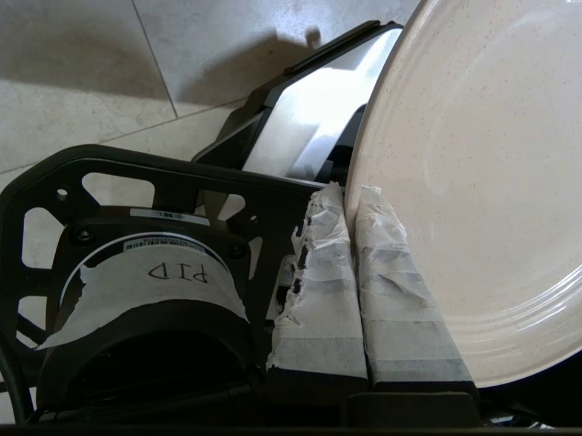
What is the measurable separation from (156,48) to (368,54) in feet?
1.119

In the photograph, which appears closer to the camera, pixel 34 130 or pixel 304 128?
pixel 304 128

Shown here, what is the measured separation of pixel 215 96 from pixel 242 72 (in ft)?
0.198

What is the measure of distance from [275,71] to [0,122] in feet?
1.348

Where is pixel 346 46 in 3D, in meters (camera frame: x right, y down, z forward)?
(0.063, -0.192, 0.437)

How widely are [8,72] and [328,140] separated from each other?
45.0 centimetres

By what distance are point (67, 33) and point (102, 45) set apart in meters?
0.043

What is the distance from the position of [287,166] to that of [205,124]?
270 millimetres

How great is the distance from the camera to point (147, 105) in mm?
630

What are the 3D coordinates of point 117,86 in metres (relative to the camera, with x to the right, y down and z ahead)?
(-0.259, -0.197, 0.606)

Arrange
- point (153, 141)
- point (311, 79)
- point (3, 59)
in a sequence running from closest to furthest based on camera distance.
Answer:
1. point (311, 79)
2. point (3, 59)
3. point (153, 141)

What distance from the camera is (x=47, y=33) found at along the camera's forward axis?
55.2cm

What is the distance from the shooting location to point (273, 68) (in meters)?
0.672

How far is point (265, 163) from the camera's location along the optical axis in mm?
457

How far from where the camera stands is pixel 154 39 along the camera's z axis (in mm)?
598

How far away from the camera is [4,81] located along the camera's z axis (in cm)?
55.7

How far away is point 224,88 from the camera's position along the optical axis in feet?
2.158

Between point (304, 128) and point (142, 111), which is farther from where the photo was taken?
point (142, 111)

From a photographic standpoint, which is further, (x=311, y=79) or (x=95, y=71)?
(x=95, y=71)

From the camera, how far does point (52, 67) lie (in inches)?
22.42

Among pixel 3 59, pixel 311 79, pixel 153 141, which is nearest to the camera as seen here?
pixel 311 79

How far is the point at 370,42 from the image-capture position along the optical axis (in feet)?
1.423

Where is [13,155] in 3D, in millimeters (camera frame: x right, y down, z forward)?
(-403, -91, 594)
